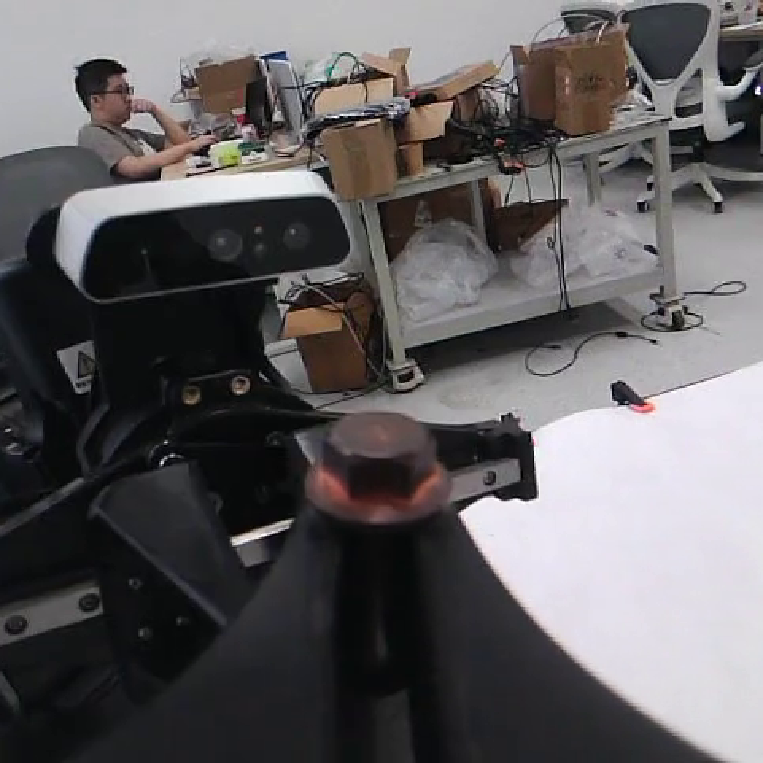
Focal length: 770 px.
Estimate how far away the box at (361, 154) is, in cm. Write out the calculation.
True span: about 20.2 cm
Edge pixels: (354, 122), (370, 195)
Apparent span = sqrt((370 - 354)^2 + (195 - 122)^2) = 75 px
Depth = focal length * true span / apparent span = 770 * 20.2 / 75 = 207.4 cm
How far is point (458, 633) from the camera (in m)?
0.080
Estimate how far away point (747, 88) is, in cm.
356.3
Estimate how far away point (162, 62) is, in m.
3.786
